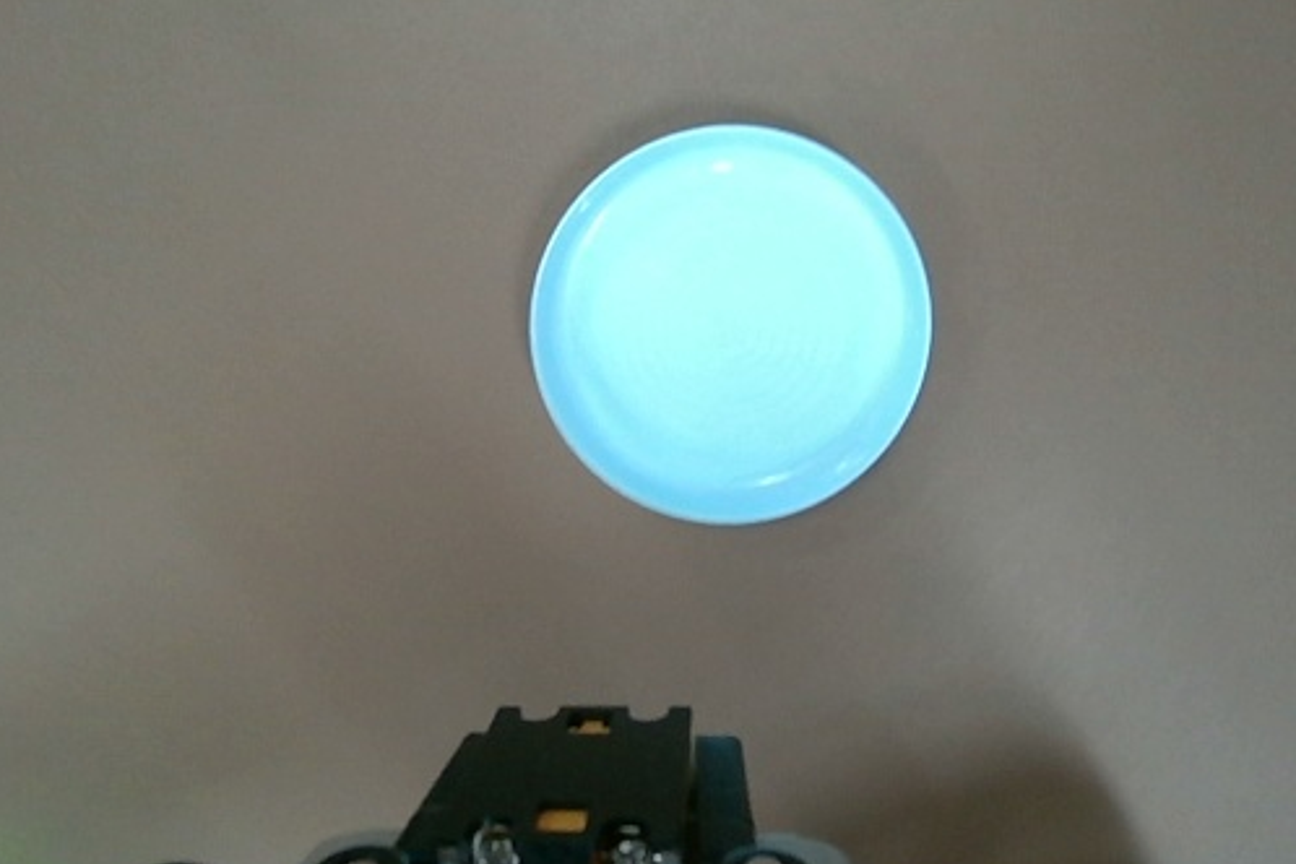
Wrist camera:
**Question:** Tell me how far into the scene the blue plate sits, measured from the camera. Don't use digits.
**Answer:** Forty-eight centimetres.

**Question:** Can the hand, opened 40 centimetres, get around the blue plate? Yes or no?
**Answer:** Yes.

